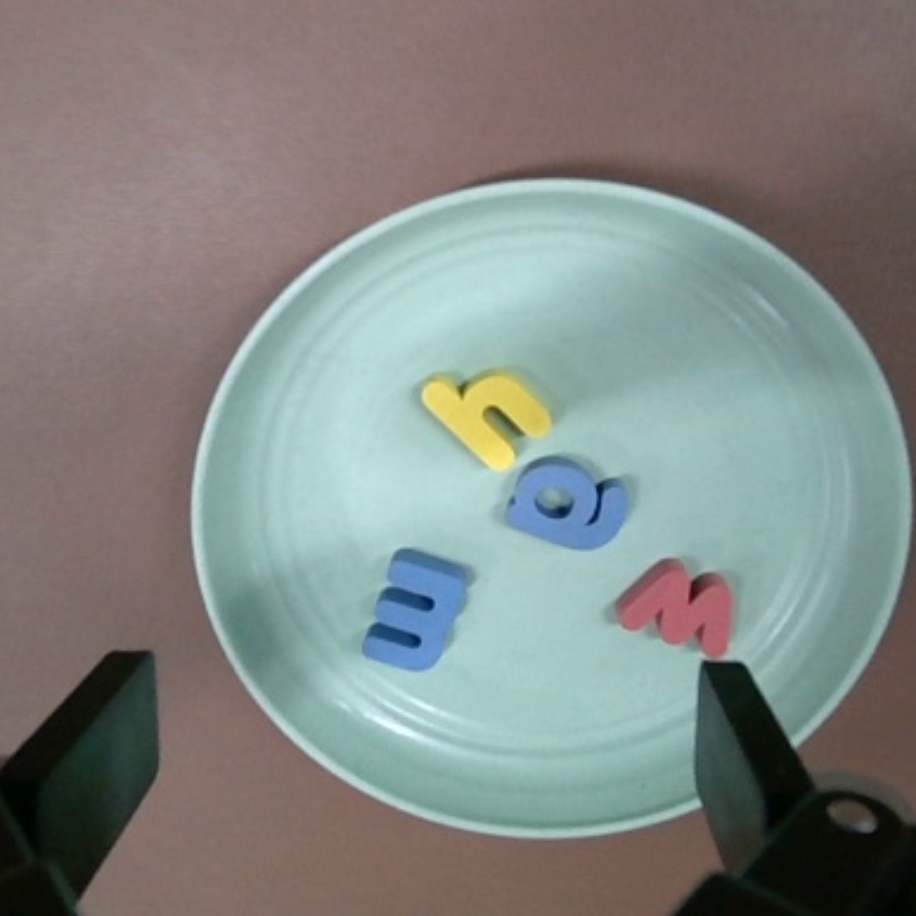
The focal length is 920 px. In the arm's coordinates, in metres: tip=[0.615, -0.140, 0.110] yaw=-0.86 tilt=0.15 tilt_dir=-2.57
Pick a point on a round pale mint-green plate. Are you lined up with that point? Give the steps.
Round pale mint-green plate: pixel (699, 370)
Spot straight below the gripper: (461, 477)
Gap right in the picture: about 0.069 m
Gap up in the picture: about 0.033 m
Picture right, in the arm's axes = (cos(yaw), sin(yaw)) = (cos(-0.86), sin(-0.86)) = (0.652, -0.758)
Picture up, in the arm's axes = (-sin(yaw), cos(yaw)) = (0.758, 0.652)
Move = gap right * picture right + gap up * picture up = 0.069 * (0.652, -0.758) + 0.033 * (0.758, 0.652) = (0.070, -0.031) m
Goal = tip + move = (0.615, -0.140) + (0.070, -0.031) = (0.685, -0.171) m
Length of the move = sqrt(0.070^2 + (-0.031)^2) = 0.077 m
Lined up (within 0.02 m)? 0.077 >= 0.02, so no
